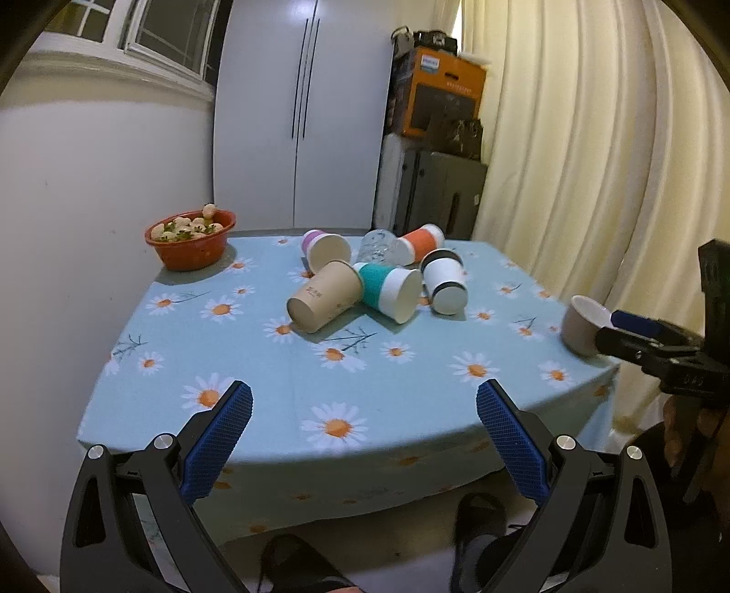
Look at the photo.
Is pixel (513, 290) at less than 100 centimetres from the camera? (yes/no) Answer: yes
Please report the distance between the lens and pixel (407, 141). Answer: ~134.7 centimetres
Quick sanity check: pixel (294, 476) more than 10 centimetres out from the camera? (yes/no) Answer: yes
